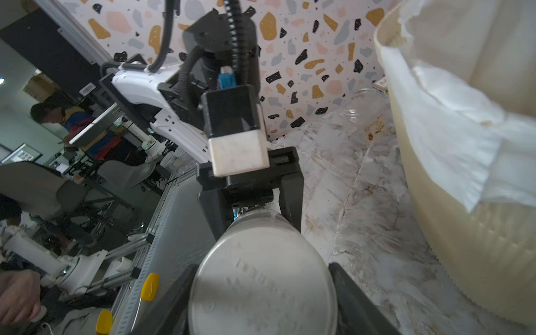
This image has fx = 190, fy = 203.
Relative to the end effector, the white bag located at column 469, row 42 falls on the right.
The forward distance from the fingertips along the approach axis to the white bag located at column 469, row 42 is 18.4 cm.
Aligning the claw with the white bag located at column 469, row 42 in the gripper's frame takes 22.8 cm right and 11.0 cm up.
